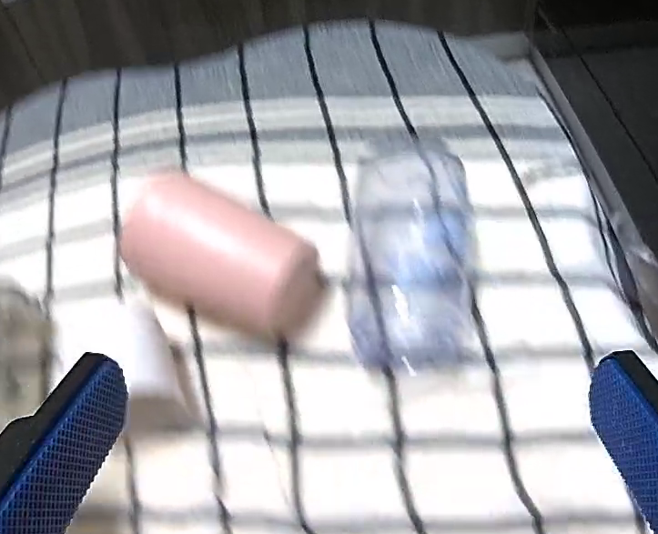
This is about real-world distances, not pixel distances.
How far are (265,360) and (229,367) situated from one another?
0.022m

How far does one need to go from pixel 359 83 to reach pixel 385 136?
0.067m

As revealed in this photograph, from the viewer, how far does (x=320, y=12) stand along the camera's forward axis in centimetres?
96.1

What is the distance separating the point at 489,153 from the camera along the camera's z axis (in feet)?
1.284

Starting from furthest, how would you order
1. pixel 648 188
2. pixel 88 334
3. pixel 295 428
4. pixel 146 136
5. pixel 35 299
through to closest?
1. pixel 648 188
2. pixel 146 136
3. pixel 35 299
4. pixel 295 428
5. pixel 88 334

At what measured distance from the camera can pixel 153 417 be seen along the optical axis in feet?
0.980

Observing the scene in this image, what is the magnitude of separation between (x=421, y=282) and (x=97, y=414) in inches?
7.97

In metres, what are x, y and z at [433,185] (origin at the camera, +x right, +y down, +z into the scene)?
(0.058, -0.045, 0.304)

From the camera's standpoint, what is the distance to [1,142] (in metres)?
0.480

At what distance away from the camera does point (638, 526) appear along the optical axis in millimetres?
247

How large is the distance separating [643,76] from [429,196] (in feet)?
1.818

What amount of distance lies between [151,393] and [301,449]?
0.088 meters

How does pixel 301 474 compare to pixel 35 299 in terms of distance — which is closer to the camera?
pixel 301 474

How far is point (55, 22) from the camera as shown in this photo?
88.9 centimetres

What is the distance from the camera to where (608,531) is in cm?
24.9

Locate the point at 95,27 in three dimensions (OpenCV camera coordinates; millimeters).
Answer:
(-447, -435, 919)

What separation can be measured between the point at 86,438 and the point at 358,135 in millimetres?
355

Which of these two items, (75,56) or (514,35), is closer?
(75,56)

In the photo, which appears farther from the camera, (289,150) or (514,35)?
(514,35)

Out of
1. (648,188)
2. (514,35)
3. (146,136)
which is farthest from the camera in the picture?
(514,35)

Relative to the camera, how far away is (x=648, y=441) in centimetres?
8.4

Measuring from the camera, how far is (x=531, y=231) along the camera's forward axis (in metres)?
0.353

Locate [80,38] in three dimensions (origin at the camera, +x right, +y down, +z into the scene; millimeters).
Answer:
(-483, -421, 934)
